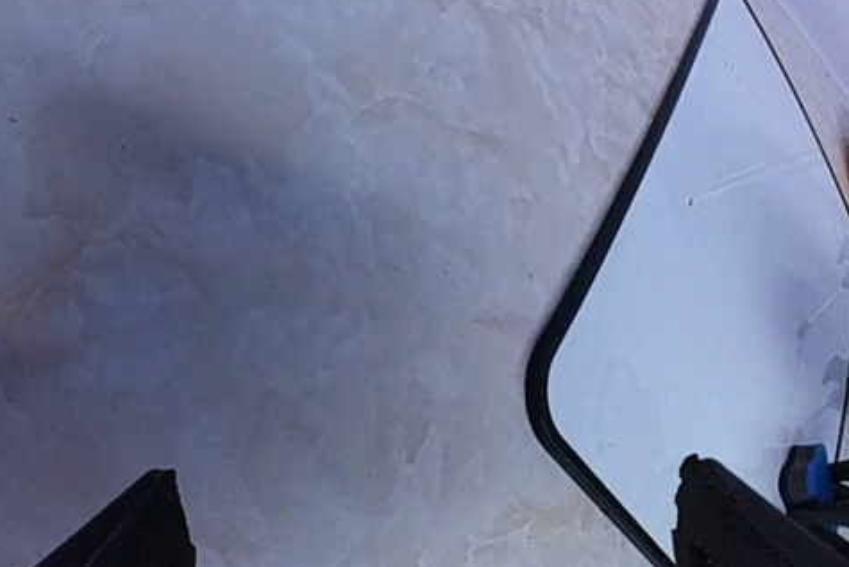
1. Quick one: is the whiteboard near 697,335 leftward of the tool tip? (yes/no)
no
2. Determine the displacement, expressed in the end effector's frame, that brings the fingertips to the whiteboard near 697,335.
right 12.8 cm / down 9.3 cm / forward 15.3 cm
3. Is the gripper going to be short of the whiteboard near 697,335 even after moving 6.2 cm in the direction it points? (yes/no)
yes
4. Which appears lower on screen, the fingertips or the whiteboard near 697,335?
the fingertips
